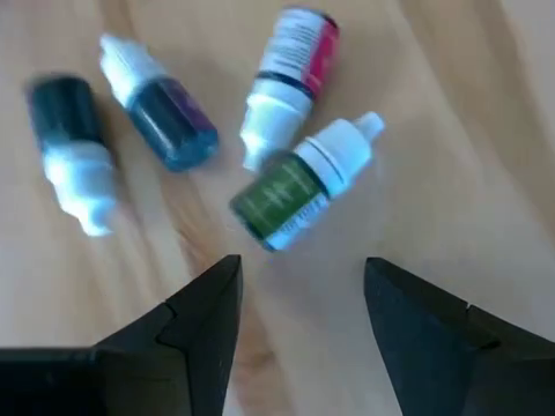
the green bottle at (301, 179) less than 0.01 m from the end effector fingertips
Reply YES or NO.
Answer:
NO
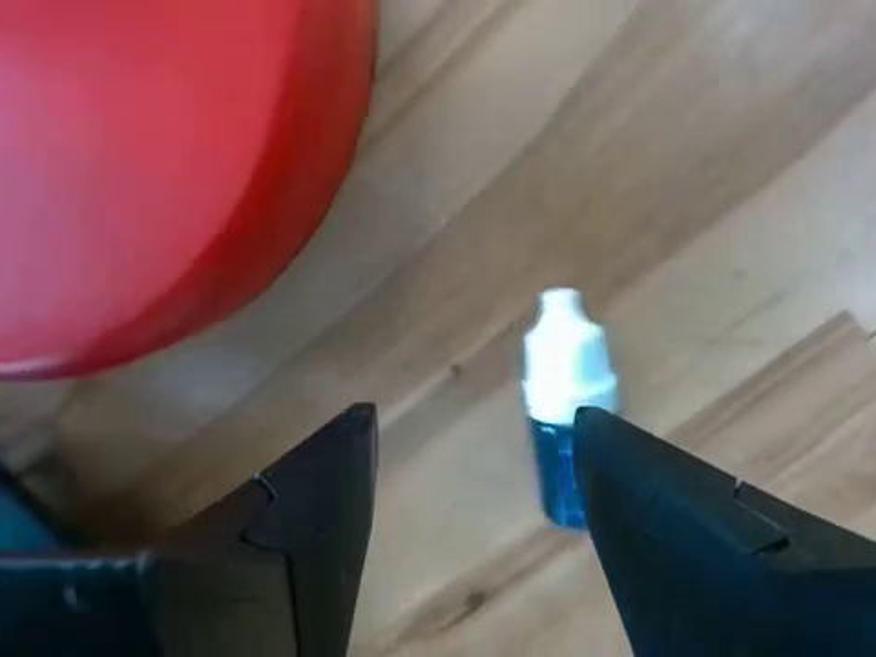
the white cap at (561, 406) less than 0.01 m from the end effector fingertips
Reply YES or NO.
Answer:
NO
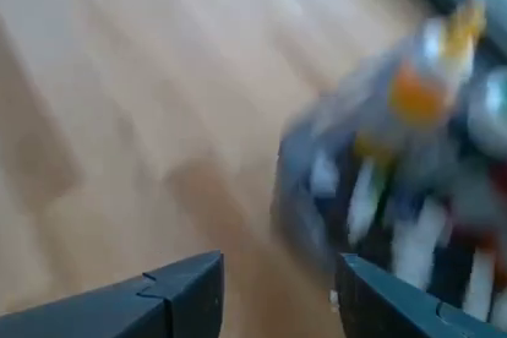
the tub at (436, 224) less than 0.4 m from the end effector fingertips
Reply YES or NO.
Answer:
YES
